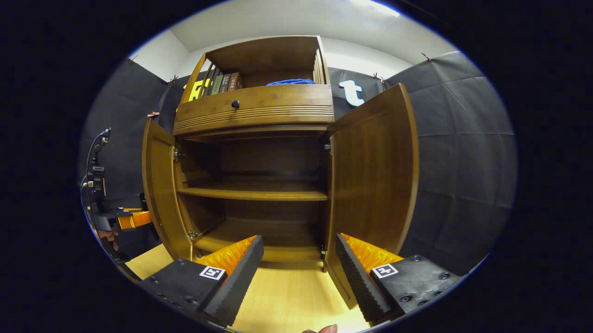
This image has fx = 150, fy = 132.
Give the depth of the surface at column 407, row 137 relative to the camera. No need to be exact.

5 in

farther from camera: the surface at column 219, row 156 or the surface at column 400, row 155?

The surface at column 219, row 156

For the surface at column 347, row 61 and the surface at column 239, row 214, whose distance to the camera is larger?

The surface at column 347, row 61

Is it the surface at column 231, row 250 or the surface at column 406, row 248 that's farther from the camera?

The surface at column 406, row 248

Give me the direct distance from the surface at column 407, row 137 to the surface at column 239, row 214. No need to be exact.

34 in

Can you estimate how far the surface at column 347, row 61 is from the surface at column 406, row 248? No need to be exact.

73 in

